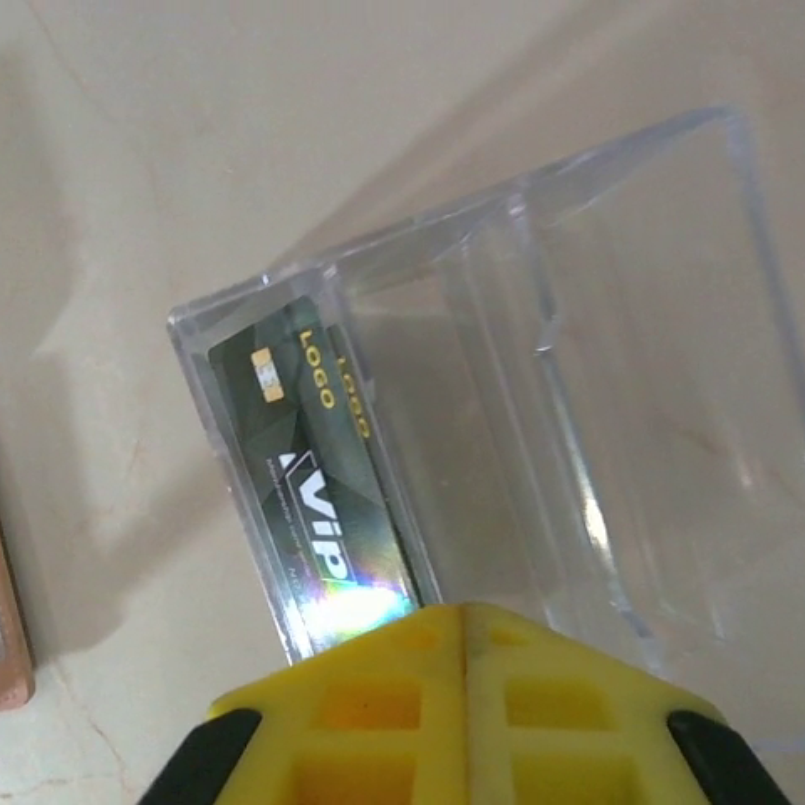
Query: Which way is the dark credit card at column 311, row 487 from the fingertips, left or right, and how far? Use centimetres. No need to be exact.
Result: Maybe 3 cm to the left.
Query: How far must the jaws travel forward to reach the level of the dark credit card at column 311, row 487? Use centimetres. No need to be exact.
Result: Around 4 cm forward.
